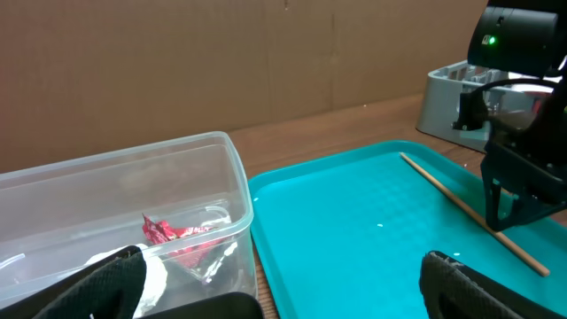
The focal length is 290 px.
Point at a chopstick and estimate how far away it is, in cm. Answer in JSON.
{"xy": [502, 237], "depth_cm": 30.3}
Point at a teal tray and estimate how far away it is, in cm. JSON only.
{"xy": [354, 231], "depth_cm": 33.5}
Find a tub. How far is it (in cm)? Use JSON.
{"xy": [178, 195], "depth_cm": 37.8}
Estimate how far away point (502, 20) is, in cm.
22.4
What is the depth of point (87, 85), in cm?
49.5
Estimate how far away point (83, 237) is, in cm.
35.9
